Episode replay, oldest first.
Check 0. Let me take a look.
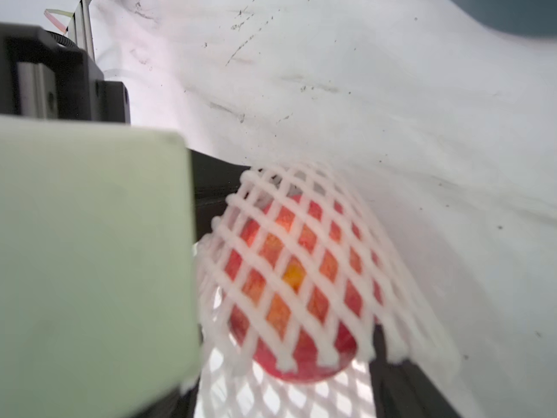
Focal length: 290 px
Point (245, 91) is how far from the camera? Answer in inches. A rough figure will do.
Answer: 8 inches
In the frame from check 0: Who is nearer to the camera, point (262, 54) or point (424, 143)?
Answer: Point (424, 143)
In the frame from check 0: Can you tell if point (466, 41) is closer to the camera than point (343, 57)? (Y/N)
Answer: Y
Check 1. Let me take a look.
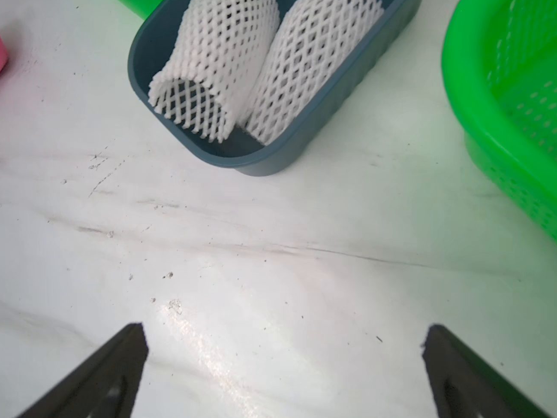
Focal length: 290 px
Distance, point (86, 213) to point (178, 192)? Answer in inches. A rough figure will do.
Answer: 4 inches
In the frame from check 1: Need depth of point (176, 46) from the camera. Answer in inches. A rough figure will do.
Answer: 7 inches
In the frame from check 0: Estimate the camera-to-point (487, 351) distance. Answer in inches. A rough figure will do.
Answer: 4 inches
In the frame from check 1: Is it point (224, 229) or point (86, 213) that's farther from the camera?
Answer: Point (86, 213)
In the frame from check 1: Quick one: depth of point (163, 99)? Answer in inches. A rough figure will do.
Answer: 8 inches
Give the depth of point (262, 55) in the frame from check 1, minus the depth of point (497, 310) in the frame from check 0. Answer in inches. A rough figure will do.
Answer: 5 inches
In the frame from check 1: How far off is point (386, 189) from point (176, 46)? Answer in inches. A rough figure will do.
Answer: 7 inches
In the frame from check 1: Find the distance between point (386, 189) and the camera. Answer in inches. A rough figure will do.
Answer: 9 inches
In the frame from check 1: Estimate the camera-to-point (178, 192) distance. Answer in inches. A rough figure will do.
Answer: 10 inches
